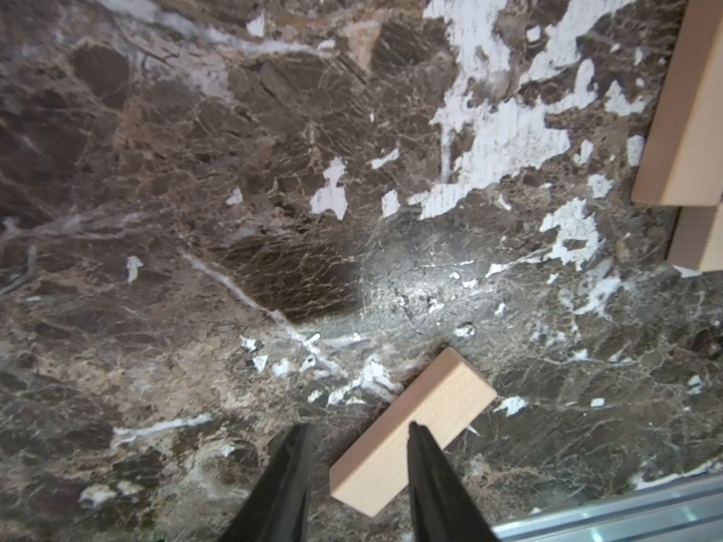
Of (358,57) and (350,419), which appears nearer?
(358,57)

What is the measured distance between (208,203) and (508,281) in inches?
5.18

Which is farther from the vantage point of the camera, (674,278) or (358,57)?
(674,278)

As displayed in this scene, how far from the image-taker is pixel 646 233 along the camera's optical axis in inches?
5.71

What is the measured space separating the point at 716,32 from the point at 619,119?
0.033 meters

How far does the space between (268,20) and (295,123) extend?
0.030m

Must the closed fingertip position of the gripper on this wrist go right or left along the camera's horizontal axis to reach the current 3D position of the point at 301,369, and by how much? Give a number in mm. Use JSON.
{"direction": "left", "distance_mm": 28}

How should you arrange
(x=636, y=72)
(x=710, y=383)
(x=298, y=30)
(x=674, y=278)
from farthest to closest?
(x=710, y=383), (x=674, y=278), (x=636, y=72), (x=298, y=30)

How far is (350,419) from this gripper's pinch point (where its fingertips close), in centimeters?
6.2

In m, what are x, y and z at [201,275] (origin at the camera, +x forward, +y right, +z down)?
(0.121, -0.063, 0.002)

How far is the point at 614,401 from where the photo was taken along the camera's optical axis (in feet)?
0.581

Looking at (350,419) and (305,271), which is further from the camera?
(350,419)

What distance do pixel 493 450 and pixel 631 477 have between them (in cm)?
11.2

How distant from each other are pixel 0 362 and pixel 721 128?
294 mm

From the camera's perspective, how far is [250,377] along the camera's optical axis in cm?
13.8

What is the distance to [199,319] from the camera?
12.6 centimetres

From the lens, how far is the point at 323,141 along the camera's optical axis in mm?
112

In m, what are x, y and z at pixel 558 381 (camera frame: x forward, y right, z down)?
(0.166, 0.107, 0.056)

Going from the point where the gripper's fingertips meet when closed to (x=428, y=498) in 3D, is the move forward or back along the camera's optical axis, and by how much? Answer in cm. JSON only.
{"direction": "back", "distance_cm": 2.4}

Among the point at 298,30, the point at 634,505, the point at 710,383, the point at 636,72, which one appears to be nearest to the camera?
the point at 298,30

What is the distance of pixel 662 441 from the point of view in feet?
0.639

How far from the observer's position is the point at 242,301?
0.127m

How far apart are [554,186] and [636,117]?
0.135 ft

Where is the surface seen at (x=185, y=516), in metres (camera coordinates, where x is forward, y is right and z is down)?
(0.157, -0.091, 0.119)

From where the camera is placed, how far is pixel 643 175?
0.131 m

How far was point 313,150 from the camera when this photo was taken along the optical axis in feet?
0.371

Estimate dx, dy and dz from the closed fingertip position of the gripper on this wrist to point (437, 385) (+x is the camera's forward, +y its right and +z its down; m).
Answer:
(0.043, 0.035, -0.002)
